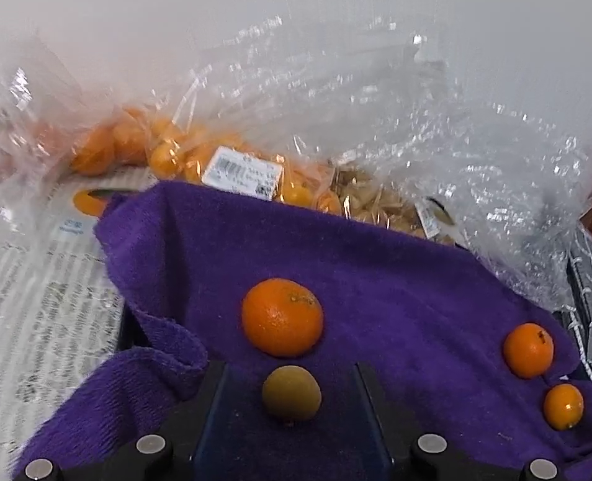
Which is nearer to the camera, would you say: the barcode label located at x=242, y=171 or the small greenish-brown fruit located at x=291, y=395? small greenish-brown fruit
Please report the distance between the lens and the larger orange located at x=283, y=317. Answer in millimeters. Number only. 177
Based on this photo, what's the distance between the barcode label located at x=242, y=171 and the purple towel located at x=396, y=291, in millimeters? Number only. 153
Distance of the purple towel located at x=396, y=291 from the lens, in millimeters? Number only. 277
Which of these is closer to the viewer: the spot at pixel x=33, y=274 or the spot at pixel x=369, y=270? spot at pixel x=33, y=274
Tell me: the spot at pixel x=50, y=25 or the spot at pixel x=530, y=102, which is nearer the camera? spot at pixel x=50, y=25
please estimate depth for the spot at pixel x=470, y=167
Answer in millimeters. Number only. 342
